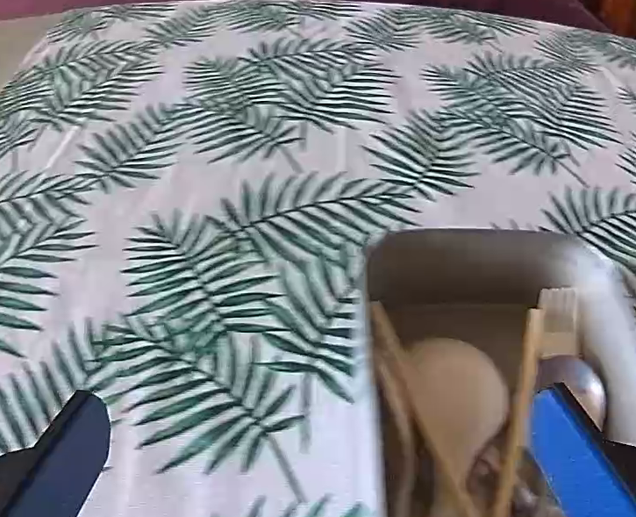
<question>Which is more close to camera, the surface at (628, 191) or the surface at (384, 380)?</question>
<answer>It's the surface at (384, 380).</answer>
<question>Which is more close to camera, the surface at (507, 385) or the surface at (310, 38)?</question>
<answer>It's the surface at (507, 385).</answer>
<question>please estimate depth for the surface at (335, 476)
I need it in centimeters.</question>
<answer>Estimated at 21.4 centimetres.</answer>
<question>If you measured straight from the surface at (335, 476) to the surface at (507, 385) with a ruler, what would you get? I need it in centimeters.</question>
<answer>Best guess: 8.7 centimetres.</answer>
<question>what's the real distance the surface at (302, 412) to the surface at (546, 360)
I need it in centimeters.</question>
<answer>About 11.6 centimetres apart.</answer>
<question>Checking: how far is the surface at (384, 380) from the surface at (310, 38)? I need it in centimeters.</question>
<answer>Close to 38.2 centimetres.</answer>
